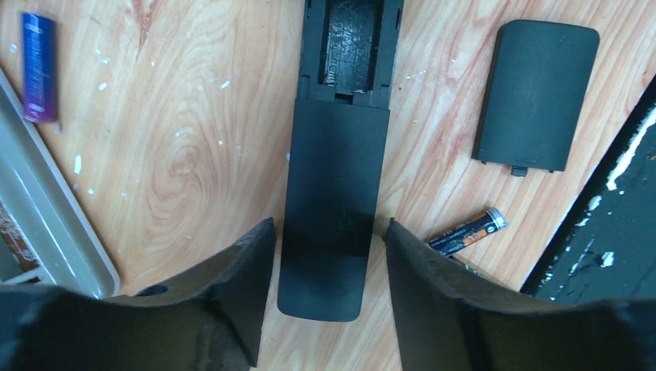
From where this photo was taken, how far away is the spot at (471, 172) in centimetres? Answer in JSON.
=> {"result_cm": 14.6}
What is the direct line distance between the spot at (233, 273) and the spot at (203, 136) in centimetres? Answer in JSON.
=> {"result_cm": 8.2}
From the spot at (565, 183), how far is the spot at (471, 172) in centimetres? Answer in JSON.
=> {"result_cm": 4.1}
How far does the camera sit from the spot at (419, 182) in centimetres? Answer in JSON.
=> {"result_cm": 14.7}
